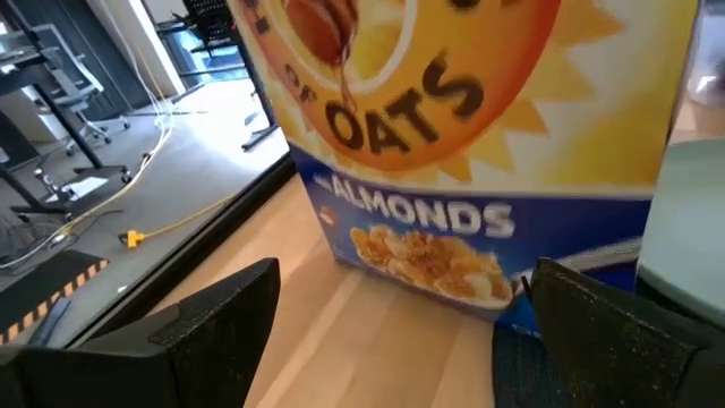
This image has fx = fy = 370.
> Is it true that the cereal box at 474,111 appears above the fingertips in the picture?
Yes.
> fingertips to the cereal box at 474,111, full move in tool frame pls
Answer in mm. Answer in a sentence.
The fingertips will meet the cereal box at 474,111 after a gripper-frame move of 31 mm right, 42 mm up and 48 mm forward.
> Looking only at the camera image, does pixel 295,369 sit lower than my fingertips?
Yes.
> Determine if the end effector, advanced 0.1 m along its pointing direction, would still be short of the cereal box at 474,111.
No.
